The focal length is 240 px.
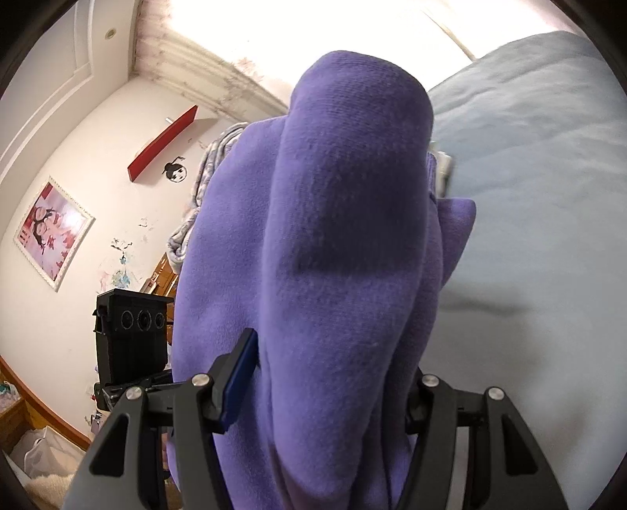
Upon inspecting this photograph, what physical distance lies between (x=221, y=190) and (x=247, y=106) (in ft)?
5.451

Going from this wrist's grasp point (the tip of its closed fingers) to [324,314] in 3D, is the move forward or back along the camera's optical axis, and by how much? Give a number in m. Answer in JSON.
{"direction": "back", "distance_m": 0.062}

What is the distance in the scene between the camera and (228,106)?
4.482ft

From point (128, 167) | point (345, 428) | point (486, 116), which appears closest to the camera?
point (345, 428)

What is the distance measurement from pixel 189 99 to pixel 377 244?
6.939 ft

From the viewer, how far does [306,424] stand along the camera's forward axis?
6.4 cm

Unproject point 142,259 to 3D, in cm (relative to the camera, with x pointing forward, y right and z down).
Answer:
(120.0, -105.1, -6.1)

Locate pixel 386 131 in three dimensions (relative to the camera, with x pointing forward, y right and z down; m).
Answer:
(0.060, 0.021, -0.041)

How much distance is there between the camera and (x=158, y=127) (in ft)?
4.113

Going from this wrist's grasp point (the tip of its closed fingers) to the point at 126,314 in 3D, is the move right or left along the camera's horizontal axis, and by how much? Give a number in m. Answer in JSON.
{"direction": "left", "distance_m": 0.142}

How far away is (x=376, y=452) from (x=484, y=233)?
0.322 m

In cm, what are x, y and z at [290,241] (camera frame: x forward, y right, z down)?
(6.9, -0.7, -0.8)

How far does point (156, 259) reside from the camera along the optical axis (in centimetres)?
124.6

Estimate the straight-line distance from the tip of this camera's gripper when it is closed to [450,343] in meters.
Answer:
0.193

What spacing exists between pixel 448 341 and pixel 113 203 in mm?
1769

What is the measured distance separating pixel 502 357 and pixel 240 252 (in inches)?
9.67

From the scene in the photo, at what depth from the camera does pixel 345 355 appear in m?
0.063

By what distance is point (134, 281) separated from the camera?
1160 millimetres

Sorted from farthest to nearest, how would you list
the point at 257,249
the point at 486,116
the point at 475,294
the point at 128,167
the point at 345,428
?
the point at 128,167, the point at 486,116, the point at 475,294, the point at 257,249, the point at 345,428

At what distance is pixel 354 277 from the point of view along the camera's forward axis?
0.222ft

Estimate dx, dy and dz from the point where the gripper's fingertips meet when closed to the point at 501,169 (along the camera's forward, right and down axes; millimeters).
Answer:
(158, 317, -206)

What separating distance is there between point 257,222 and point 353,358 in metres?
0.084

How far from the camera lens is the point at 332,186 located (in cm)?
6.3

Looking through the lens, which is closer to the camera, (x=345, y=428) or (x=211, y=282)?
(x=345, y=428)

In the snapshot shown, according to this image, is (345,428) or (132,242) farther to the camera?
(132,242)

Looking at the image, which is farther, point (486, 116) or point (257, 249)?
point (486, 116)

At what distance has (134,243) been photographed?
1177mm
